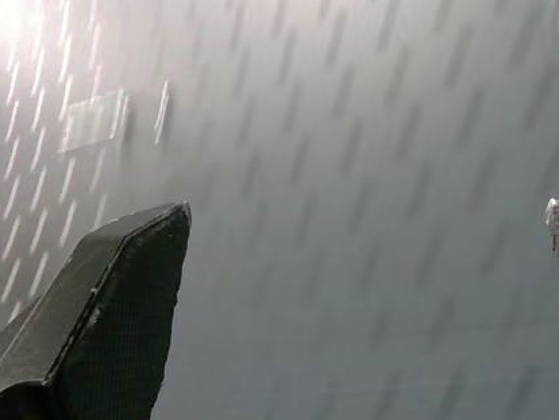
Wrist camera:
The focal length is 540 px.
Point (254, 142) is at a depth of 21.4 centimetres.
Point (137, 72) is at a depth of 24.8 centimetres.
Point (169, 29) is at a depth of 24.0 centimetres.
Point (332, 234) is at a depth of 19.3 centimetres.
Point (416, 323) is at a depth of 17.4 centimetres.
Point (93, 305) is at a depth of 6.9 centimetres.
